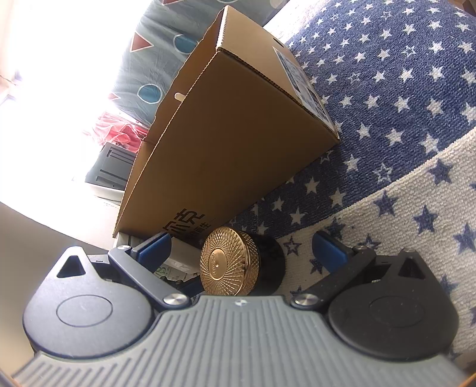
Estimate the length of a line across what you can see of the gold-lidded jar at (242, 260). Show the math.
Real size ~ 7.0 cm
Endpoints: (200, 260), (284, 261)
Apparent size = sqrt((284 - 200)**2 + (261 - 260)**2) = 84 px
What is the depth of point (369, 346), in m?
0.035
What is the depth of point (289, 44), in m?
0.319
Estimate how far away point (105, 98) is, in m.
2.014
